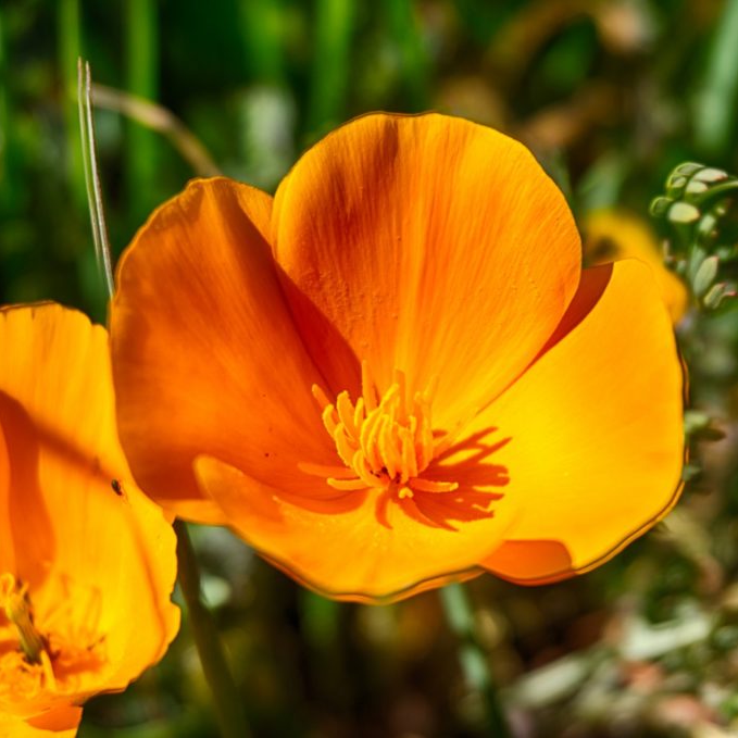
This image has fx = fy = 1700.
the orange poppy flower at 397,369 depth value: 6.3 inches
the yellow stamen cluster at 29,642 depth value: 6.0 inches
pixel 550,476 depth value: 5.8 inches
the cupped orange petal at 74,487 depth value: 6.0 inches
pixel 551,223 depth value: 5.8 inches
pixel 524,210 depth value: 5.9 inches
